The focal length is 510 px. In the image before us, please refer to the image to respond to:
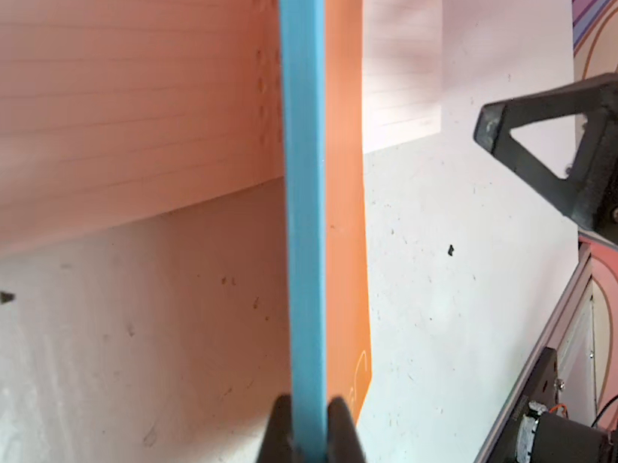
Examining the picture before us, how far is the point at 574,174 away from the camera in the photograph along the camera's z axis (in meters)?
0.229

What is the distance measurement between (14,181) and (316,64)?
3.96 inches

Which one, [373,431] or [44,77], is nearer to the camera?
[44,77]

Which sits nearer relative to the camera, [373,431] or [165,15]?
[165,15]

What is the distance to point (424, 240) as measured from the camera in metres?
0.307

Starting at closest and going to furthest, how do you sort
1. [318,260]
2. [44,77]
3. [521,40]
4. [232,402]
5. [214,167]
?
[318,260], [44,77], [214,167], [232,402], [521,40]

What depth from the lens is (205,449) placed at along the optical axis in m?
0.194

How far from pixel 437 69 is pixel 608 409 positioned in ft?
2.134

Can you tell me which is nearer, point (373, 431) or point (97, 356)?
point (97, 356)

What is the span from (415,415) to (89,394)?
0.218 metres

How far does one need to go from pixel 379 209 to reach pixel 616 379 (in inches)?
24.77

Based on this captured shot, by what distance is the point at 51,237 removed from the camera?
13.6cm

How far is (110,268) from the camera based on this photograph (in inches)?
5.99

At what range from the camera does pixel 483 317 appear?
0.396m

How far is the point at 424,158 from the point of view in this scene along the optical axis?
0.295 metres

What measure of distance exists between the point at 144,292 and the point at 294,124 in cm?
11.5

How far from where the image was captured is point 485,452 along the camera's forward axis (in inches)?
16.77

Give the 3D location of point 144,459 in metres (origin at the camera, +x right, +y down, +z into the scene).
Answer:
(-0.052, 0.066, 0.174)

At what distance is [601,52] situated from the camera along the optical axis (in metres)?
0.581

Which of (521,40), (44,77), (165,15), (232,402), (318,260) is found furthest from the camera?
(521,40)

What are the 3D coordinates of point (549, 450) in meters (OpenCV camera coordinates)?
(0.197, 0.163, 0.450)

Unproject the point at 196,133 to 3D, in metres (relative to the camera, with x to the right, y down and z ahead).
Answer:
(-0.038, -0.032, 0.166)

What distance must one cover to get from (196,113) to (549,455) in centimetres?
42.1
